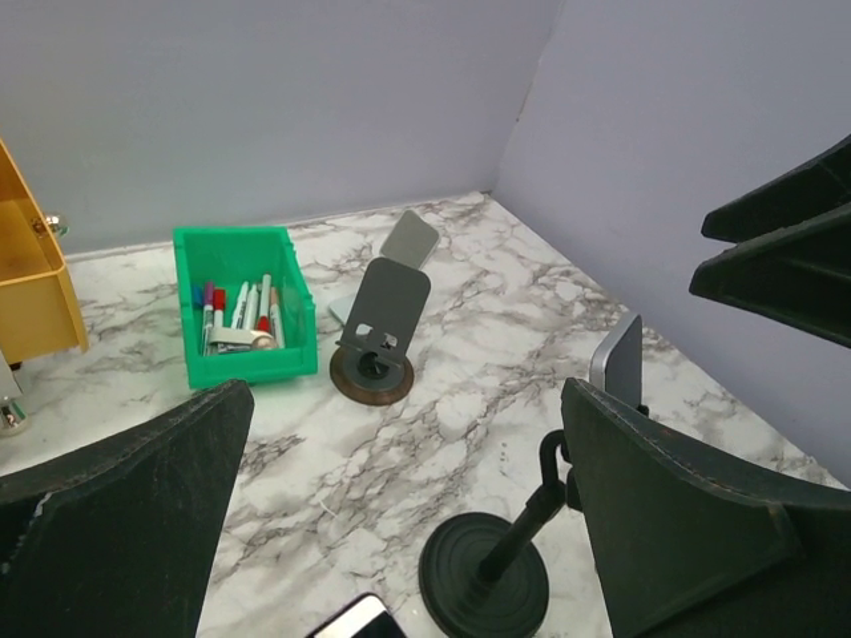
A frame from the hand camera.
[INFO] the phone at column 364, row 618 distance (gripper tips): 32 centimetres
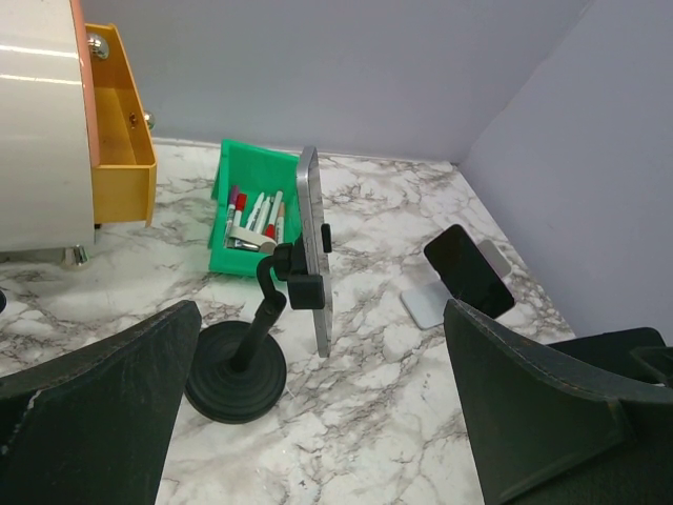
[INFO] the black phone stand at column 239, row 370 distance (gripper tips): 31 centimetres
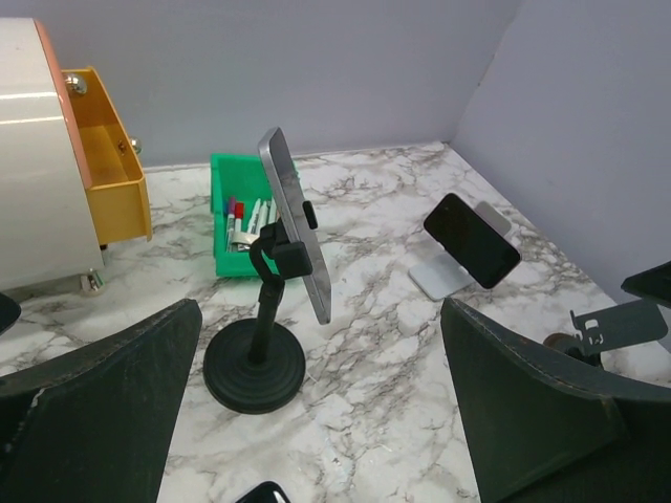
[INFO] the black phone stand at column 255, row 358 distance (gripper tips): 32 centimetres
